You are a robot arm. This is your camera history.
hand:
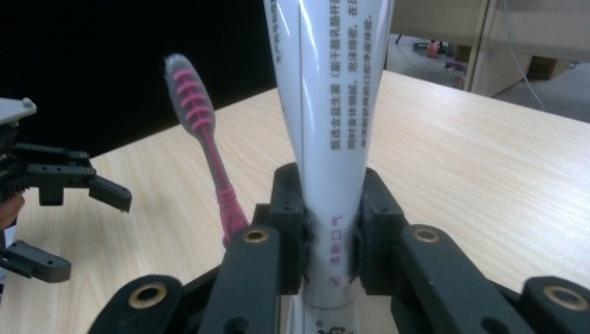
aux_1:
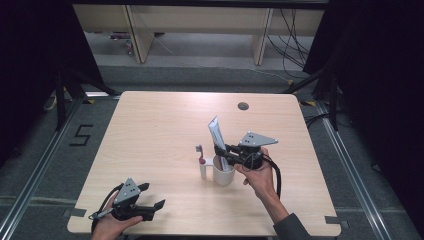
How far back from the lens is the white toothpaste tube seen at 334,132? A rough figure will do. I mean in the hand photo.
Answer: About 7 cm
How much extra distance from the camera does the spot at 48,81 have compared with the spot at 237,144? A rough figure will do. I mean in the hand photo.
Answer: About 7 cm
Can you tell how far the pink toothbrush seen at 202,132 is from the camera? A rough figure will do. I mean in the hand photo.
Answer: About 12 cm
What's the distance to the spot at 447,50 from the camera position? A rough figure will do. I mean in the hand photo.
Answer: About 238 cm
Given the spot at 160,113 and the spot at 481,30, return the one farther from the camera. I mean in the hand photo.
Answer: The spot at 481,30
